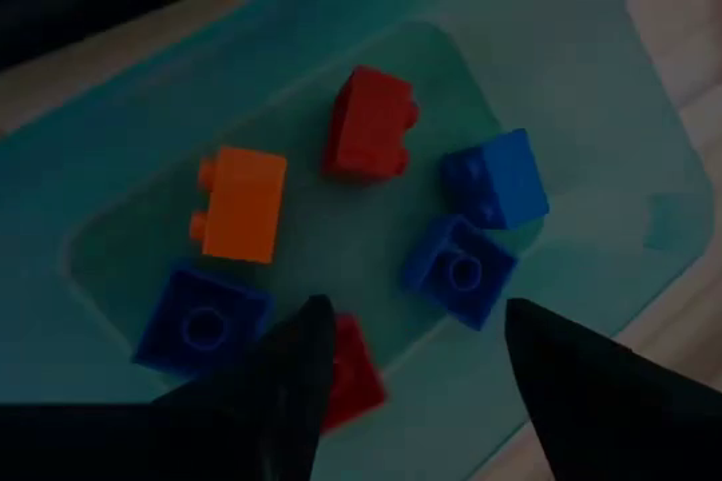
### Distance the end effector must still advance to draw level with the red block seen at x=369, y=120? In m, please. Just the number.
0.042

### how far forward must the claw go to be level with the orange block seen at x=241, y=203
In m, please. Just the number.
0.023

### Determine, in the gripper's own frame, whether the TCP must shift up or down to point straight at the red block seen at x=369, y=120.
up

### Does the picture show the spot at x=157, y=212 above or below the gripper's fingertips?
above

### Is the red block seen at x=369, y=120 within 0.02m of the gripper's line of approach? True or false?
false

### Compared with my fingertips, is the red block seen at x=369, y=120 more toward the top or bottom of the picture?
top

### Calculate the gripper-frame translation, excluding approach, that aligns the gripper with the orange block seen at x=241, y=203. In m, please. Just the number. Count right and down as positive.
[-0.052, -0.024]

